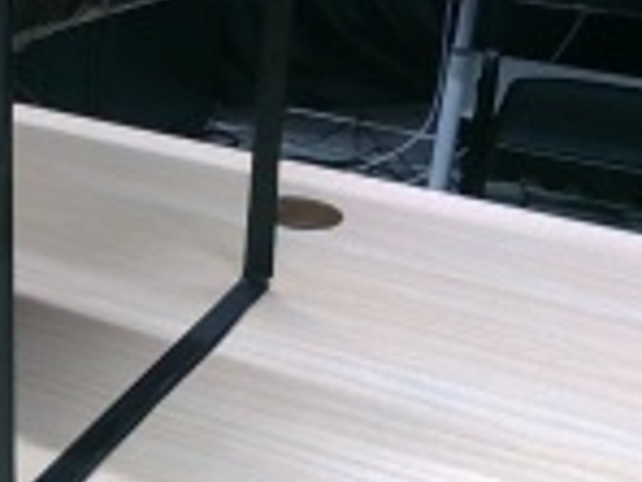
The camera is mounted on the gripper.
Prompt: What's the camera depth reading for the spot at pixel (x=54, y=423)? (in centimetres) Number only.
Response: 38

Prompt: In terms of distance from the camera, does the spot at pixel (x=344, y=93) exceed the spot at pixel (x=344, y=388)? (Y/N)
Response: Y

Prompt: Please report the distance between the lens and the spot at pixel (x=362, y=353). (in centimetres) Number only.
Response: 47

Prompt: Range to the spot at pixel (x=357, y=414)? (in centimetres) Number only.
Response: 42

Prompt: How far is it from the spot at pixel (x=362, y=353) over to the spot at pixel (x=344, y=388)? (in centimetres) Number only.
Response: 4

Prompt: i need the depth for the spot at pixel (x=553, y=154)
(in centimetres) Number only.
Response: 168

